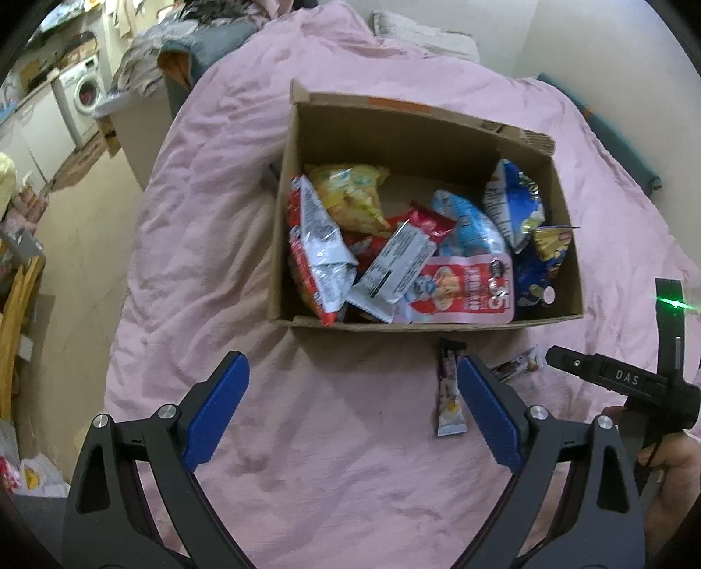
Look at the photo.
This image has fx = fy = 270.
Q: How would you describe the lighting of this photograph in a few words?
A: Soft, fairly even indoor lighting.
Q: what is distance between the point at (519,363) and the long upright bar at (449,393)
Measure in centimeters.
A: approximately 9.4 cm
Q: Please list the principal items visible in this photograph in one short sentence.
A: The photograph shows an open cardboard box of colourful packets, two small wrapped bars, pink bedding, a washing machine, a hand and a black gripper.
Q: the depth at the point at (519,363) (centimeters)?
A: approximately 23.5 cm
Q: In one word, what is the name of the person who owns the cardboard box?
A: Indeterminable
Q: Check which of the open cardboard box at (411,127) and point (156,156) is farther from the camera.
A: point (156,156)
